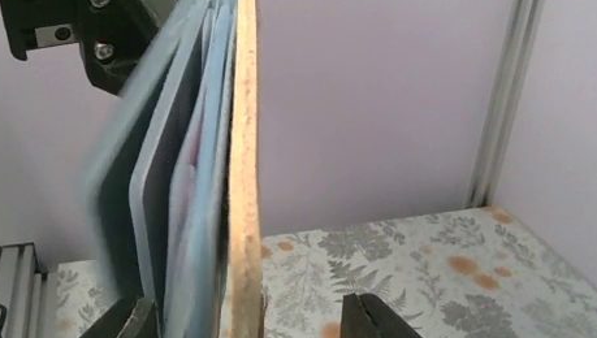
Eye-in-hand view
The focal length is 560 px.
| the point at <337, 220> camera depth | 93.2 cm |
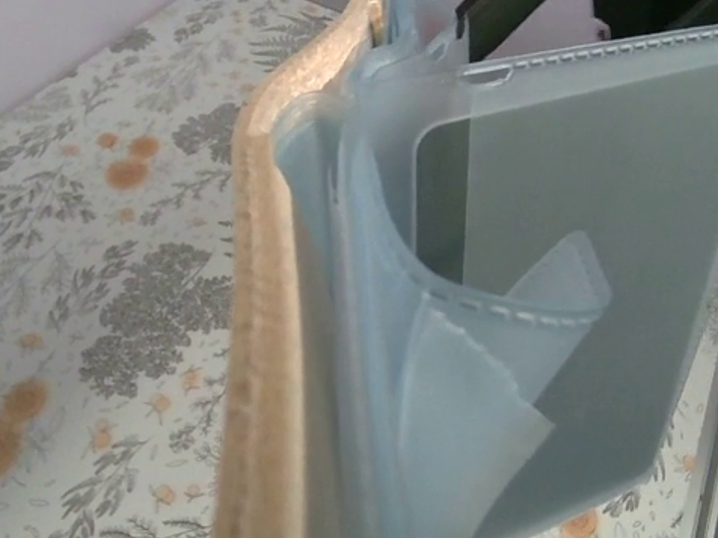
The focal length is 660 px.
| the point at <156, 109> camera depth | 67.8 cm |
